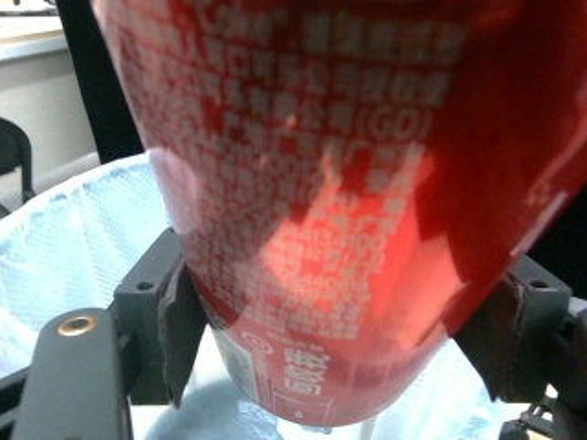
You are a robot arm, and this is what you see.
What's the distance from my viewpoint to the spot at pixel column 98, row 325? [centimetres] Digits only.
6.4
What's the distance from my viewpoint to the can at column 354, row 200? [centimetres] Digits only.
4.4
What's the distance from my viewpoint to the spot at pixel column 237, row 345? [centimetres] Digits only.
7.6
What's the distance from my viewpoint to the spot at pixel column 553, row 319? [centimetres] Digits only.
7.2
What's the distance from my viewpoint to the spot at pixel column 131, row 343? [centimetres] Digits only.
6.9
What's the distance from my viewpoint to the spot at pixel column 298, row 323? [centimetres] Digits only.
6.2
